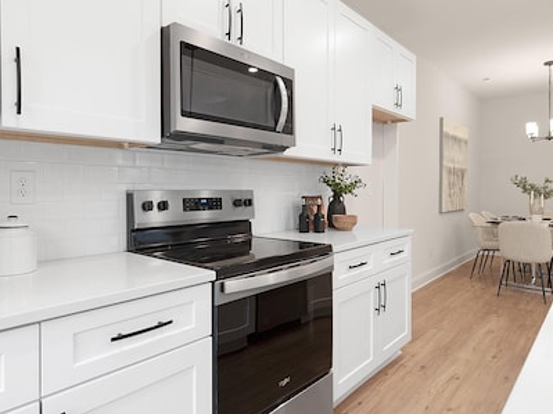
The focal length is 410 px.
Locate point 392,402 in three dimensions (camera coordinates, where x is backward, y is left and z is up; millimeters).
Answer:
(-2332, -643, -1078)

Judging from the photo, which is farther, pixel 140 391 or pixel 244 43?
pixel 244 43

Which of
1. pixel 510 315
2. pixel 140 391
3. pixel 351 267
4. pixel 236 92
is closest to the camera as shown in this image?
pixel 140 391

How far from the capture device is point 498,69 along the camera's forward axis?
5.30 meters

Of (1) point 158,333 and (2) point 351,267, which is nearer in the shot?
(1) point 158,333

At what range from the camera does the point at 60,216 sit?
1608mm

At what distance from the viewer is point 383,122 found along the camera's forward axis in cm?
372

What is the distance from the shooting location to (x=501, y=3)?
341 centimetres

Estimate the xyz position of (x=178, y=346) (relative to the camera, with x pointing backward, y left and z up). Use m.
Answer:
(-1.32, 0.31, -0.44)

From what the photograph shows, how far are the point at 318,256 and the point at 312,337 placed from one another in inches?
14.1

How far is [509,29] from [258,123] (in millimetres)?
3407

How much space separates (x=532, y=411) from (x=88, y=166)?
5.45 ft

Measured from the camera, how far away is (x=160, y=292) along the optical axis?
125cm

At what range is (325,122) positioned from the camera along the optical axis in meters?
2.43

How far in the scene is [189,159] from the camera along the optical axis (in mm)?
2071

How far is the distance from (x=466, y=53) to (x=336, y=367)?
13.3 ft

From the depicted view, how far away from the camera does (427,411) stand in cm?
223

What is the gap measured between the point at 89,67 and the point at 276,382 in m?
1.37

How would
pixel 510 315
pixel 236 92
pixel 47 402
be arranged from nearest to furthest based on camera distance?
pixel 47 402
pixel 236 92
pixel 510 315

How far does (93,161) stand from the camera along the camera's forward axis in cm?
171

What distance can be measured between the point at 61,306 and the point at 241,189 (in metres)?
1.42

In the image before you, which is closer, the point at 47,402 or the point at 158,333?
the point at 47,402

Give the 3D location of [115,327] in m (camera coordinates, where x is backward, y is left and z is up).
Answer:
(-1.15, 0.45, -0.33)
